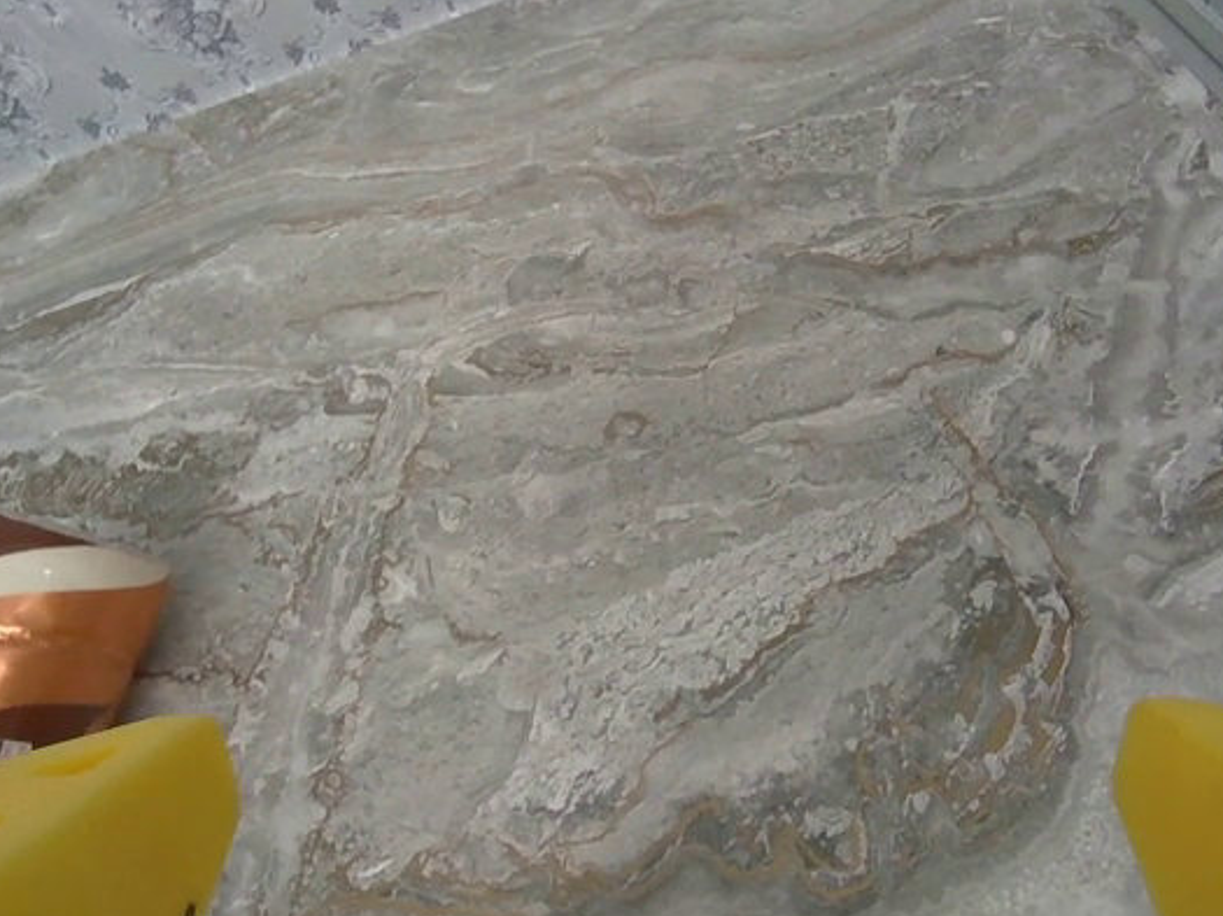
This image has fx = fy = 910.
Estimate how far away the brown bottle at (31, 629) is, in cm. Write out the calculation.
Actual size ≈ 5.4 cm
Edge pixels: (0, 740), (59, 532)
Apparent size = √((59 - 0)² + (740 - 532)²) = 216 px
Distance from the camera = focal length × actual size / apparent size = 910 × 5.4 / 216 = 22.8 cm
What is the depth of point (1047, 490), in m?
0.255
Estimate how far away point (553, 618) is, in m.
0.267
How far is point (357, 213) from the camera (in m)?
0.384
